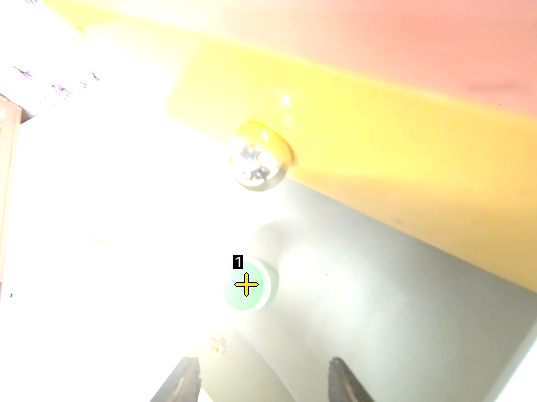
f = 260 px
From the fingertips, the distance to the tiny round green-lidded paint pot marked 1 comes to 8.2 cm.
